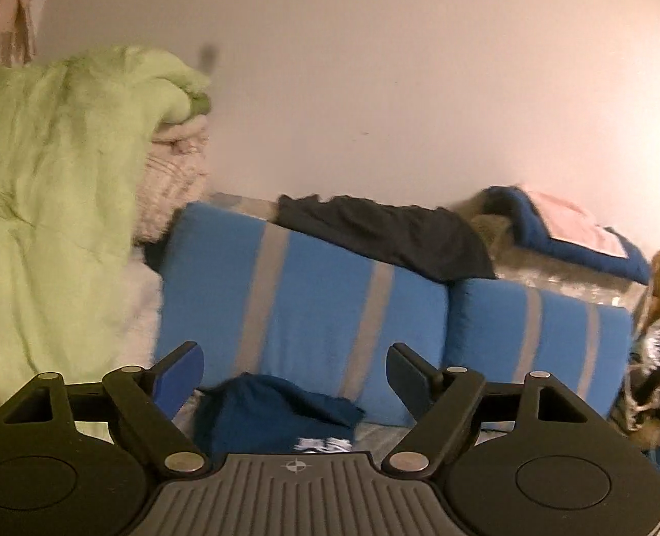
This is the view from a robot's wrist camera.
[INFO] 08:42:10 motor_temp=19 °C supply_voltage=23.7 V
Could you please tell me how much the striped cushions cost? I'm sorry, but the price can't be told from the photo.
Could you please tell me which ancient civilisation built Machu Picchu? The Inca
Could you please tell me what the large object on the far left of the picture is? A light green blanket or duvet
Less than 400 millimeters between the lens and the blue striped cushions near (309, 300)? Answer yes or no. No.
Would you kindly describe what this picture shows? A black two-jawed gripper is in front of blue cushions with grey stripes, with clothes and folded fabrics on and around them and a pale green blanket on the left.
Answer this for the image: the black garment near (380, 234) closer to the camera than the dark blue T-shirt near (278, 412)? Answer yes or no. No.
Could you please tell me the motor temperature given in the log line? The motor temperature in the log is 19 °C.
